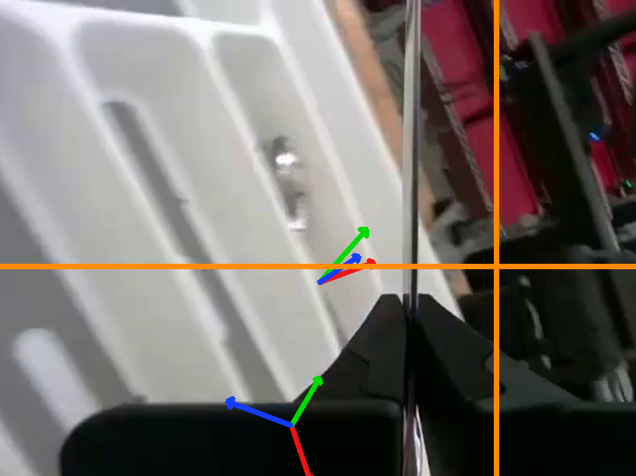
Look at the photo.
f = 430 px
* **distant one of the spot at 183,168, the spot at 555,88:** The spot at 555,88
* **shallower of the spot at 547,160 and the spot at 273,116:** The spot at 273,116
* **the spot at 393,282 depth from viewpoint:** 27.1 centimeters
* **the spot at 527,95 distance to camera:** 75.1 centimeters
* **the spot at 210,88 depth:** 18.2 centimeters
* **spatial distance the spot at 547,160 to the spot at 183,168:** 72.2 centimeters
